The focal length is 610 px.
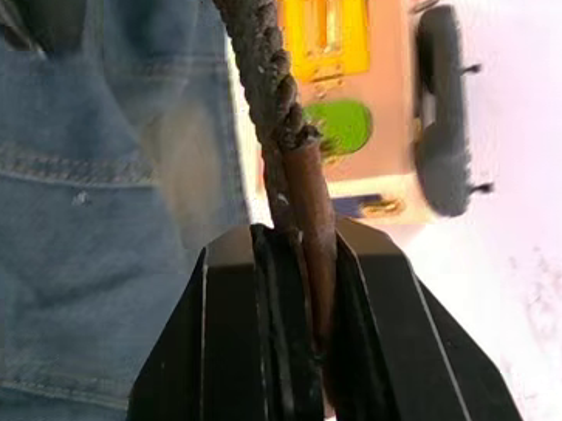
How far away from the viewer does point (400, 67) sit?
599 millimetres

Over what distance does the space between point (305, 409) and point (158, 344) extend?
17 mm

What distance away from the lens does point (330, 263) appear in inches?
3.00

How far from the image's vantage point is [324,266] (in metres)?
0.076

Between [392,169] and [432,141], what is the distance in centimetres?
4.8

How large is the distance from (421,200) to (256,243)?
1.809 ft

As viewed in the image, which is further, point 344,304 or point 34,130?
point 34,130

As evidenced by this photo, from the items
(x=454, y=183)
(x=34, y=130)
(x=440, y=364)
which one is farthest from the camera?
(x=454, y=183)

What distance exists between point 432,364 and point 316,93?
57.5cm

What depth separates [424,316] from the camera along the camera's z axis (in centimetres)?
6.9

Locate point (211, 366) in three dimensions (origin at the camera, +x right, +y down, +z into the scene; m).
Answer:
(-0.007, 0.016, 0.062)

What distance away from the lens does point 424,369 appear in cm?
6.4

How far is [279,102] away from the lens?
7.8 centimetres

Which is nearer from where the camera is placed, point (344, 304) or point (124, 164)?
point (344, 304)

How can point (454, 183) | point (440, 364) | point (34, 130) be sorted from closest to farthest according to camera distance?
1. point (440, 364)
2. point (34, 130)
3. point (454, 183)

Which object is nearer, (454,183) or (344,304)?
(344,304)

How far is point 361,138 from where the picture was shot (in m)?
0.600

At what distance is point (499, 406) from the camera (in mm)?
63

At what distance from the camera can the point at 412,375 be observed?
0.063 meters

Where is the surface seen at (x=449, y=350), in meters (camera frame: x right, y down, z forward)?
(0.018, 0.015, 0.066)

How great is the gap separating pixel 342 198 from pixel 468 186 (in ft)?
0.397

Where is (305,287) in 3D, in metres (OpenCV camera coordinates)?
(0.003, 0.009, 0.075)
